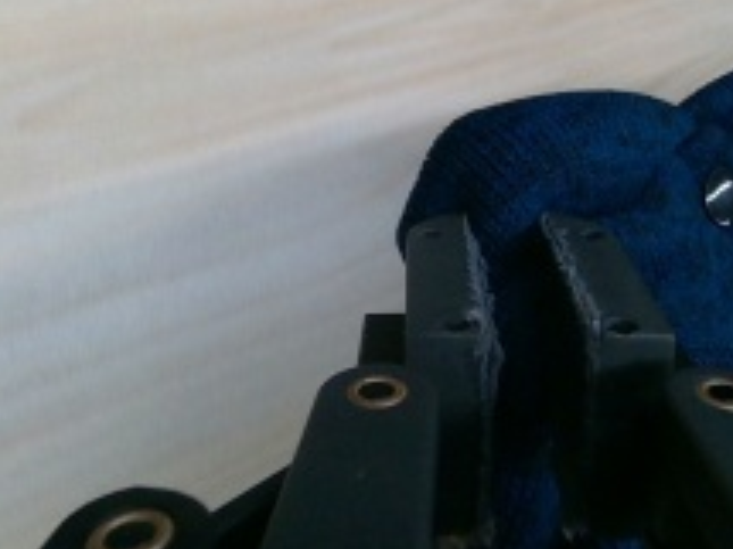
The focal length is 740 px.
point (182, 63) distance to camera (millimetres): 224
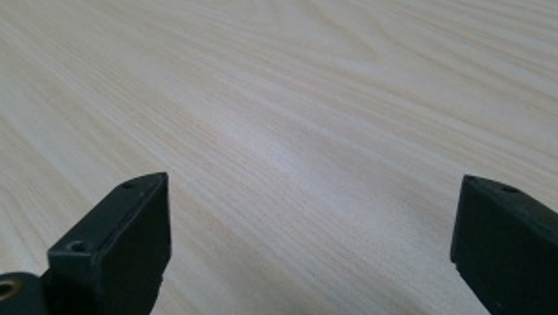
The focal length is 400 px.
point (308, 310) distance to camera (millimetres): 130
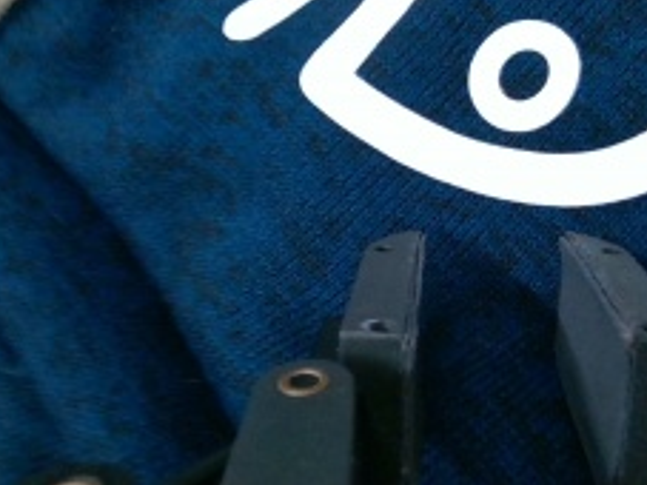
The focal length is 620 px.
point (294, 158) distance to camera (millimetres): 142
